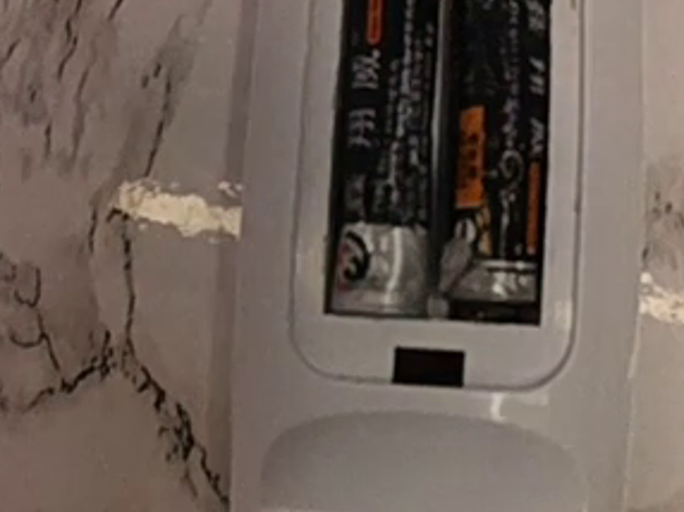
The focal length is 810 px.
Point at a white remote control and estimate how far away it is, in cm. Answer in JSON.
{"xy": [431, 510], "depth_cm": 7.8}
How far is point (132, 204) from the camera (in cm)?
10.5
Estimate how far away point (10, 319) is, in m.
0.108
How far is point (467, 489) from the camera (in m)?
0.078
